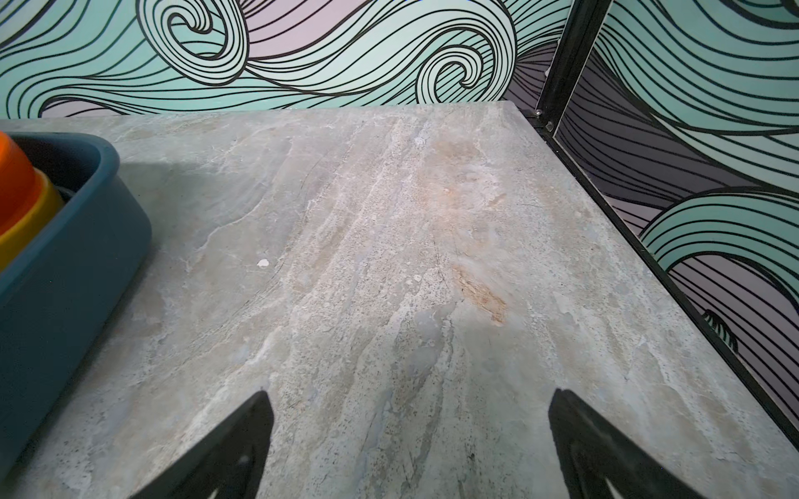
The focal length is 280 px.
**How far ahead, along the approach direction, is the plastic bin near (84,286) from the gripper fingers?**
0.072 meters.

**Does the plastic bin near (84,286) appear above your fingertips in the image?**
Yes.

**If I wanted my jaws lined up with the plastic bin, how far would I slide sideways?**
0.183 meters left.

